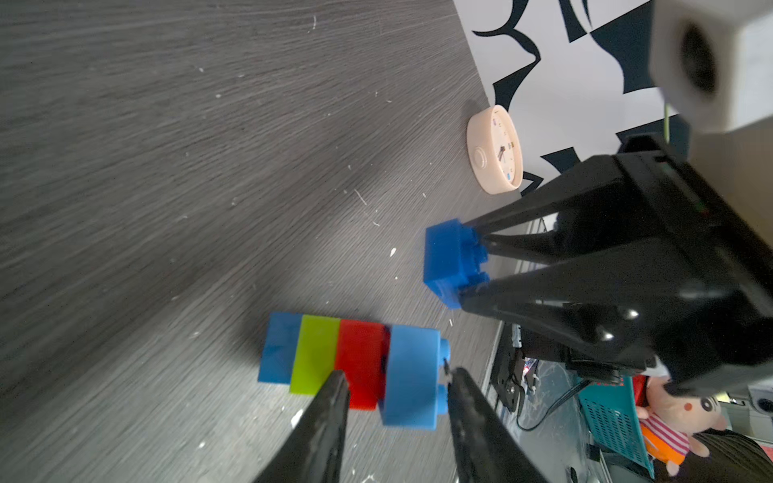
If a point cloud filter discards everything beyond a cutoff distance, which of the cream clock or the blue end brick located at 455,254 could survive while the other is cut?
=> the blue end brick
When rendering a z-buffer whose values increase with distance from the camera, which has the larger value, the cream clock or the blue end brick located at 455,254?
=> the cream clock
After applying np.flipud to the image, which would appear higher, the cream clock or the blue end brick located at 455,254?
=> the blue end brick
